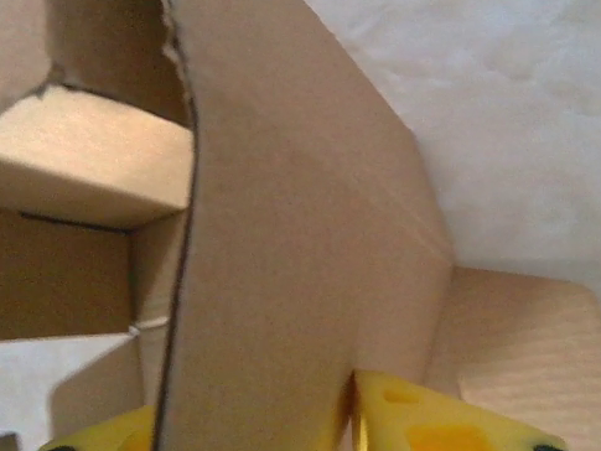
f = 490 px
Would you say the point at (273, 379) is behind the point at (553, 385), depth-wise, from the camera's view? -> no
Quick one: depth of the point at (491, 196)? A rough figure will do. -> ~17 centimeters
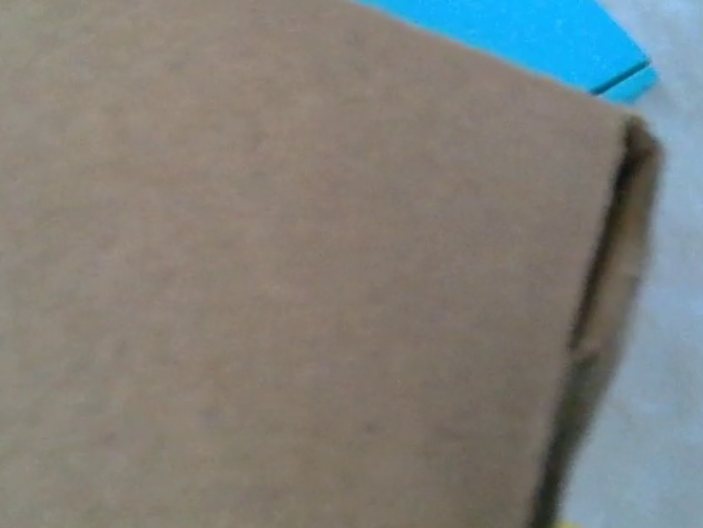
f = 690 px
Would you say the point at (686, 379) is behind the point at (689, 118), depth-wise, from the camera's view? -> no
Quick one: depth of the point at (578, 7)? A rough figure will do. -> ~22 centimeters
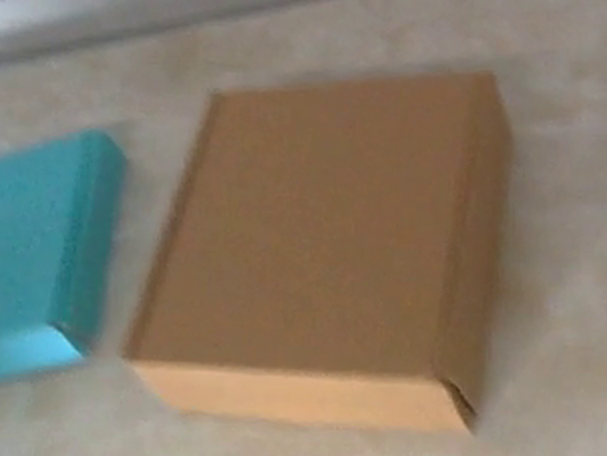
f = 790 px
Would you say the point at (230, 318) is behind the point at (398, 33), depth-wise, from the camera's view? -> no
Quick one: depth of the point at (298, 288)? A rough figure will do. -> ~34 centimeters
